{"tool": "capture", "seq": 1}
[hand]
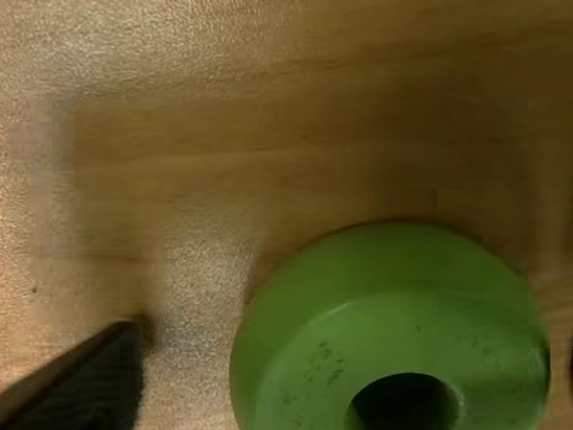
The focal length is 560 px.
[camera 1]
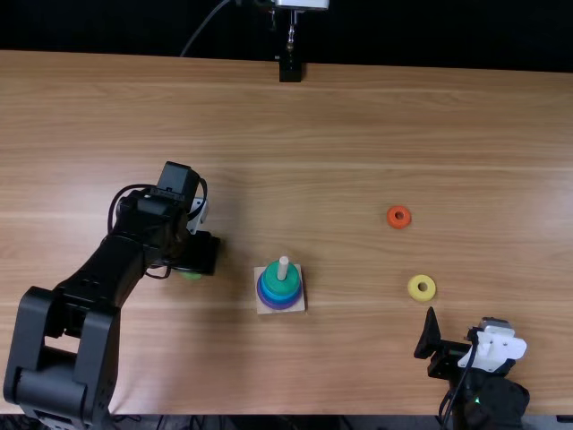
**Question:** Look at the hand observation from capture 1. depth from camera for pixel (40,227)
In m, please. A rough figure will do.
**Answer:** 0.09 m

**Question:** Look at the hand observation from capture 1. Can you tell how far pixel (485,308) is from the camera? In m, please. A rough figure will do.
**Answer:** 0.08 m

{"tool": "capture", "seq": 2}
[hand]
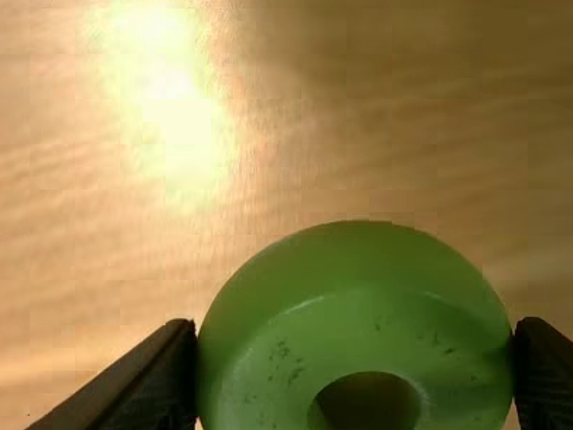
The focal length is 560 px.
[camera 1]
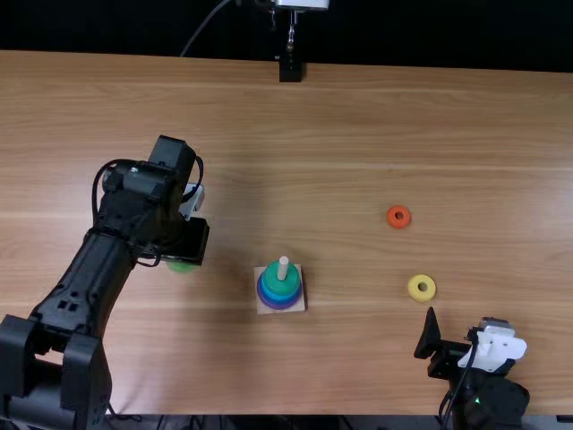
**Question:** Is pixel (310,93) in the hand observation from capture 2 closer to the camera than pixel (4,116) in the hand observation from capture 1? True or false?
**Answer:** false

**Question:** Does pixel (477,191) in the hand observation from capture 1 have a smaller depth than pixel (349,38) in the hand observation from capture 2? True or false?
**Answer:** true

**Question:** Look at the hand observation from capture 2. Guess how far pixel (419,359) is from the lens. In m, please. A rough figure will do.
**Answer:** 0.09 m

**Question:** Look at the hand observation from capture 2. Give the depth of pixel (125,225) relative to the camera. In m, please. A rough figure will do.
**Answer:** 0.18 m

